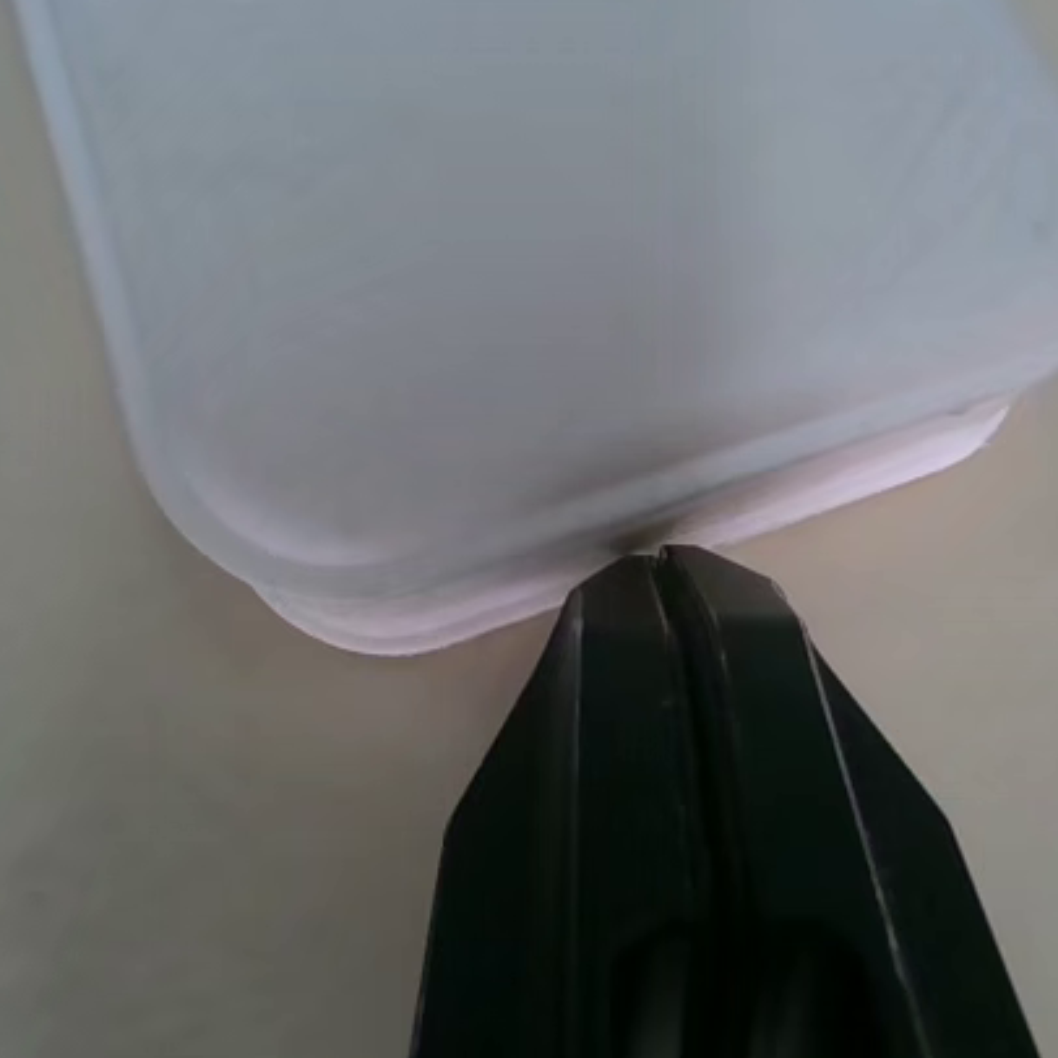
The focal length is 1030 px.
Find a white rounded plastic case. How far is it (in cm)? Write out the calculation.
Location: (538, 228)
Endpoints: (97, 298), (1031, 51)
Apparent size = sqrt((1031 - 97)^2 + (298 - 51)^2) = 966 px
Actual size: about 9.0 cm
Distance from the camera = focal length * actual size / apparent size = 1030 * 9.0 / 966 = 9.6 cm
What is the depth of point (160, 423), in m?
0.081
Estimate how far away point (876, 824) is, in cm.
6.1
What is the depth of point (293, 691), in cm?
9.5
